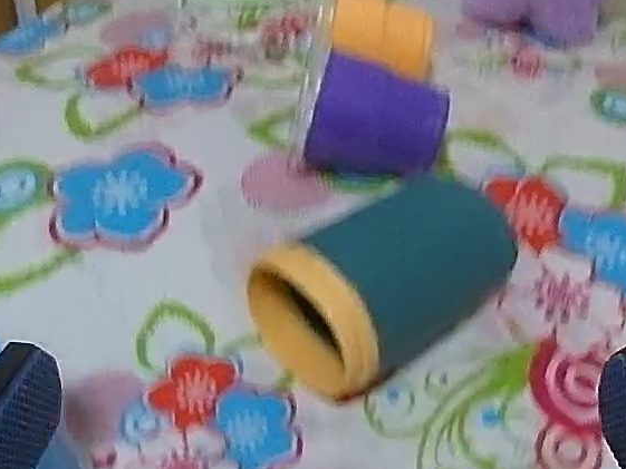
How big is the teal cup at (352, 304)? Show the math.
Real size ~ 11.8 cm
Edges: (264, 348), (509, 226)
Apparent size = sqrt((509 - 264)**2 + (348 - 226)**2) = 274 px
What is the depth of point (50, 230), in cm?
34.0
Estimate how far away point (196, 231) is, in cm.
34.8
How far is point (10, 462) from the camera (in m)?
0.09
